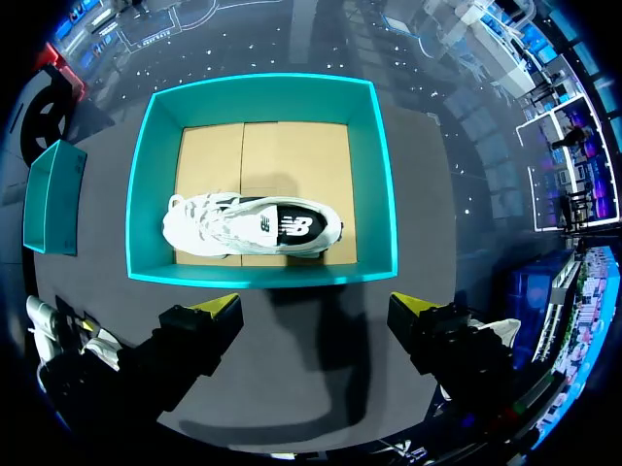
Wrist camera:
<question>Give me the depth of the white sneaker near (249, 225). Tell me briefly.</question>
<answer>Approximately 0.267 metres.</answer>
<question>Please report the distance between the lens and the point at (204, 99). Tell me briefly.</question>
<answer>Close to 0.270 metres.</answer>
<question>Distance of the point at (363, 324) relative to the white sneaker near (249, 225)? Answer in a sentence.</question>
<answer>I get 0.294 metres.</answer>
<question>Which one is farther, camera-wise: the point at (394, 134) or the point at (207, 265)? Answer in a sentence.</question>
<answer>The farther one is the point at (394, 134).</answer>
<question>Between the point at (462, 204) and the point at (353, 185), which is at greater depth? Answer in a sentence.</question>
<answer>The farther one is the point at (462, 204).</answer>
<question>Which one is farther, camera-wise: the point at (363, 324) or the point at (319, 80)? Answer in a sentence.</question>
<answer>The more distant is the point at (363, 324).</answer>
